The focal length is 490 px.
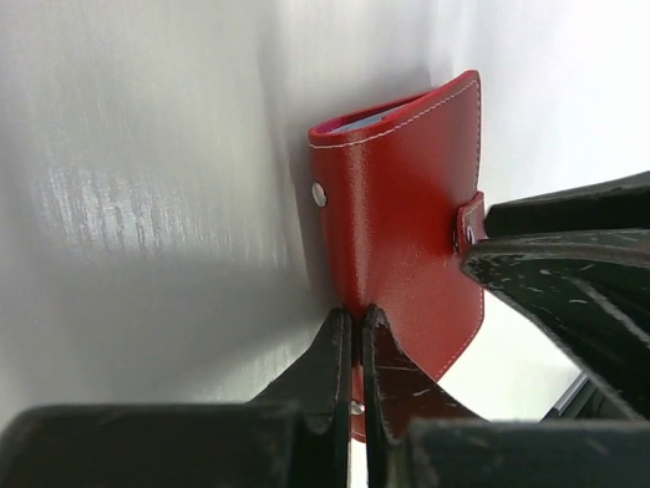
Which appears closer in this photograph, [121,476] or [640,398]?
[121,476]

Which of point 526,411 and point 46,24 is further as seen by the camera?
point 526,411

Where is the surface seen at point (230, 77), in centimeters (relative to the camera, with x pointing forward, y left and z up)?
(11.1, 2.1, 3.7)

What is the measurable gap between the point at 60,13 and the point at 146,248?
0.149 ft

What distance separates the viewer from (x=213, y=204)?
0.379ft

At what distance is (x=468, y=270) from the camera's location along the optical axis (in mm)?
158

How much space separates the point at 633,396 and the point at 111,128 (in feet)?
0.487

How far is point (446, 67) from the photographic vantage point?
0.169m

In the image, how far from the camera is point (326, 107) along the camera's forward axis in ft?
0.438

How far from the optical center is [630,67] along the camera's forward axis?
32.4cm

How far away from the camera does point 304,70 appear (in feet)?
0.412

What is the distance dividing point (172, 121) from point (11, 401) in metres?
0.062

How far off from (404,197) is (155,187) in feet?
0.220

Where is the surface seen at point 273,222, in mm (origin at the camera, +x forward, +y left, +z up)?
(129, 13, 6)

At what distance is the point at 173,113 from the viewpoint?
0.341ft

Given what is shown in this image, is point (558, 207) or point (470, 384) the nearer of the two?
point (558, 207)

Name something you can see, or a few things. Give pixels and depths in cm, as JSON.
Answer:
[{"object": "card holder", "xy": [400, 207], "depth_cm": 13.8}]

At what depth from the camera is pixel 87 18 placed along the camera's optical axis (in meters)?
0.089
